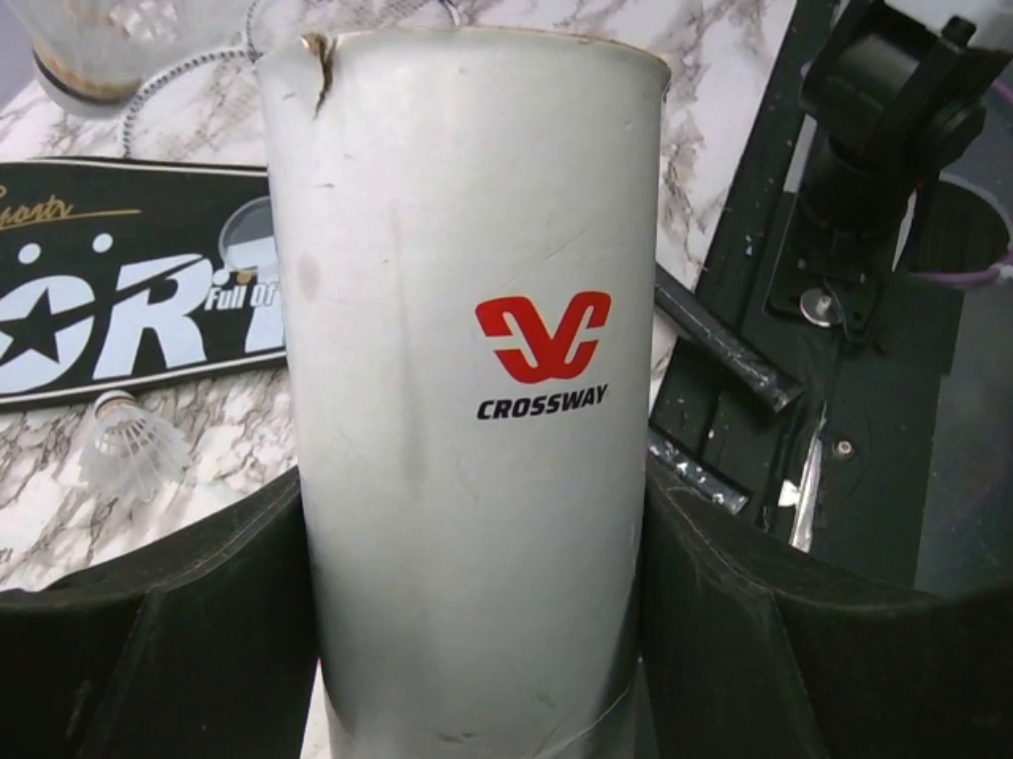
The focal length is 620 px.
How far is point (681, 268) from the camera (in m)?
0.435
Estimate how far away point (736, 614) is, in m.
0.071
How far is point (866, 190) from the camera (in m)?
0.383
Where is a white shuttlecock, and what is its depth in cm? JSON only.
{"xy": [135, 451], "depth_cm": 40.7}
